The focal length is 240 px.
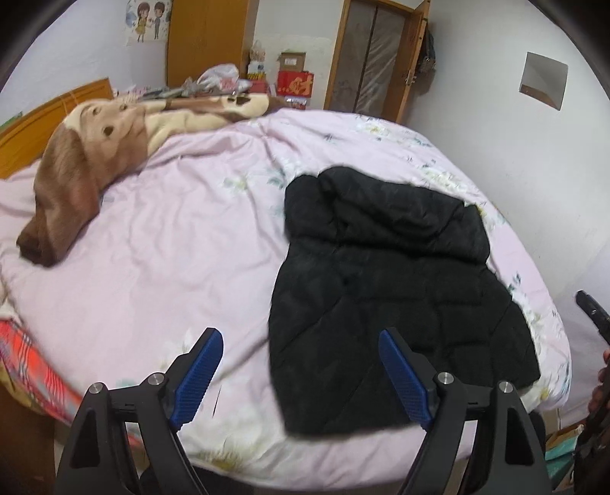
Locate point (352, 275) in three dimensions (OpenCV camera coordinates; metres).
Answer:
(0.078, 0.015, 0.359)

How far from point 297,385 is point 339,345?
0.246 ft

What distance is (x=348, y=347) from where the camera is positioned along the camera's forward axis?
0.916ft

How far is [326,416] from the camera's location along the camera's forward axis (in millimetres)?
214

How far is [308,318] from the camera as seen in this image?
0.29 m

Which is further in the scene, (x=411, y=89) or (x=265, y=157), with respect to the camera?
(x=411, y=89)

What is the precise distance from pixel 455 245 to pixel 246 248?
0.42 m

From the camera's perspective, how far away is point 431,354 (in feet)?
0.92

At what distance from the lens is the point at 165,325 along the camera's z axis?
287 millimetres

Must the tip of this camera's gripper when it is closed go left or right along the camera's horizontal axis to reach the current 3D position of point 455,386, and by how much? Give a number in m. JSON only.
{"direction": "right", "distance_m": 0.056}

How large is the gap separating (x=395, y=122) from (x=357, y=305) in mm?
2359

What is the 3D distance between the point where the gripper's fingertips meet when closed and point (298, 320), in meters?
0.17

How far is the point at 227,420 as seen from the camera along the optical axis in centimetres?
21.2

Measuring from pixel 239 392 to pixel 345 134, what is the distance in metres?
0.99

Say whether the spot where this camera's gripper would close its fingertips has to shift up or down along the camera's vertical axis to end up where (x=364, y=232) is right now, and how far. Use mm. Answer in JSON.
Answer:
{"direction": "up", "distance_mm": 94}

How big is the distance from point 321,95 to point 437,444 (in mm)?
3047

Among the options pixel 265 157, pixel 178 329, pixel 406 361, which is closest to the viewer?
pixel 406 361

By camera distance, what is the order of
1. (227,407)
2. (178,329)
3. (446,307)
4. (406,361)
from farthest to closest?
(446,307) > (178,329) > (227,407) > (406,361)

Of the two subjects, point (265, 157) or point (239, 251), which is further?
point (265, 157)

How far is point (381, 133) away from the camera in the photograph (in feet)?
3.38

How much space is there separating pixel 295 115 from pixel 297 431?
1.22 meters

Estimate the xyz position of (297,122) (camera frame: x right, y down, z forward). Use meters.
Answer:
(-0.024, -0.656, 0.930)

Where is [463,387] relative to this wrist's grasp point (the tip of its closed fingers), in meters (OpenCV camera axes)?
(0.058, 0.009, -0.069)

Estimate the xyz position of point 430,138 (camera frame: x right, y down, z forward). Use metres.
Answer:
(1.296, -1.294, 1.859)

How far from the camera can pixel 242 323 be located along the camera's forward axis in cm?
31.3

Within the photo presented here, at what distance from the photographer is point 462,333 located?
30.2 centimetres
